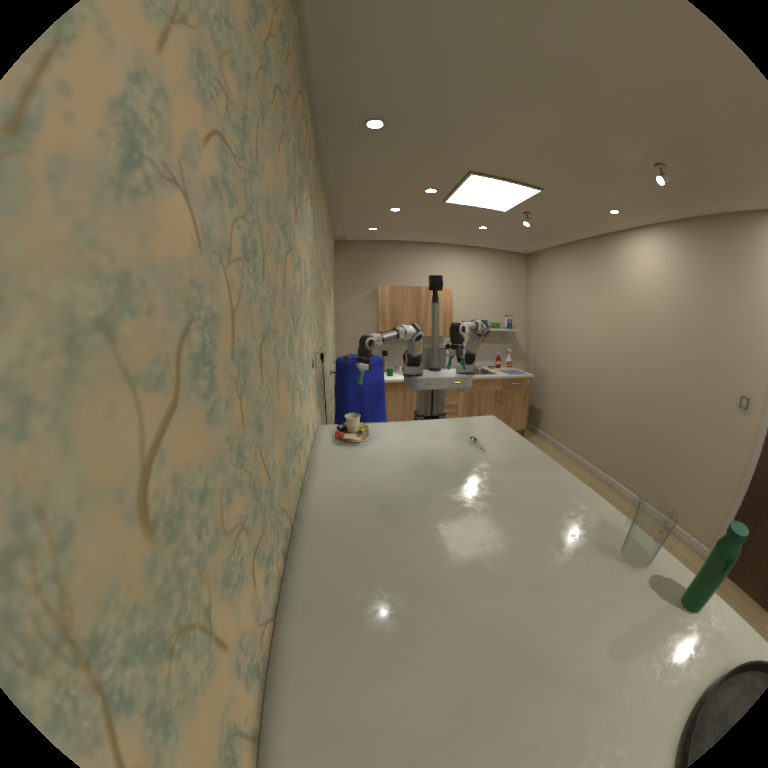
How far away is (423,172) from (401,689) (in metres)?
2.30

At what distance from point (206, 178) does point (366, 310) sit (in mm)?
3450

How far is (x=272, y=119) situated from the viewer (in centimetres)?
44.3

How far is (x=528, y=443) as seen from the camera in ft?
3.87

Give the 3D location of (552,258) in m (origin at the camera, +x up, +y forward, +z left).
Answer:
(1.621, 3.144, -2.176)

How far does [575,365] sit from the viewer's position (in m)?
2.96

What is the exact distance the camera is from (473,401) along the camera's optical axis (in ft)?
11.35

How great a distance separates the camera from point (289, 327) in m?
0.83

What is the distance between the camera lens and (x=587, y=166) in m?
1.12

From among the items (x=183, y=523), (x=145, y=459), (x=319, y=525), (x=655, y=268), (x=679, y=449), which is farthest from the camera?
(x=655, y=268)

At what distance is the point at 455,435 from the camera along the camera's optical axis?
1.31m

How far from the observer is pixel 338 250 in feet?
11.22

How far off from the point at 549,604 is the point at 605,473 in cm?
289.0

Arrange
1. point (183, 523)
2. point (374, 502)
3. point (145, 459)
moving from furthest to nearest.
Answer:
point (374, 502) > point (183, 523) > point (145, 459)

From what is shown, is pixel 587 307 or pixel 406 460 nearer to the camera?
pixel 406 460

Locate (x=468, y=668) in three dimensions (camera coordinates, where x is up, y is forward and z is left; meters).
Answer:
(-0.472, 0.312, -0.140)

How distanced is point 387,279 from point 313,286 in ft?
7.72

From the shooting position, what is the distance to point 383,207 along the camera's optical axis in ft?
7.52

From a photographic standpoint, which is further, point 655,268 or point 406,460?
point 655,268

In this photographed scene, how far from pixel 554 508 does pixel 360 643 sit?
65.5cm

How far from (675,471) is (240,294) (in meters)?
3.03

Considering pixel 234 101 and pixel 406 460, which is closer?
pixel 234 101

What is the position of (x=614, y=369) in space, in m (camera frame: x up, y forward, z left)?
(0.146, 2.338, -2.321)
